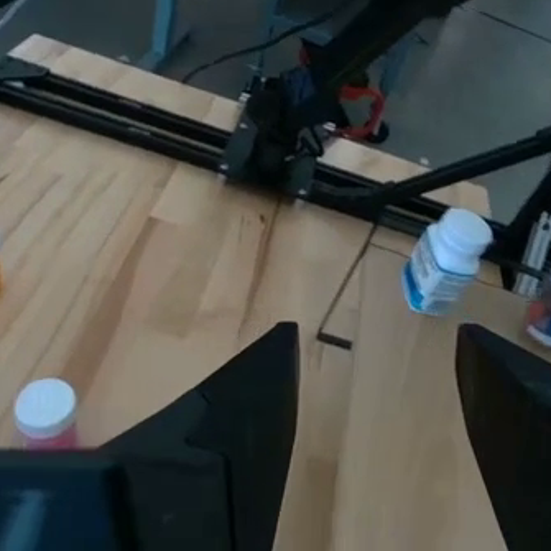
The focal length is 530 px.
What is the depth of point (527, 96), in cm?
352.6
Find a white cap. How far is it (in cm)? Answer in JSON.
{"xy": [45, 405], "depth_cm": 37.4}
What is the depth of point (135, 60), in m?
2.596
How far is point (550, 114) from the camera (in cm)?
345.1
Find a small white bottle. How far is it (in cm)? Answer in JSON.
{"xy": [439, 272], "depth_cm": 41.7}
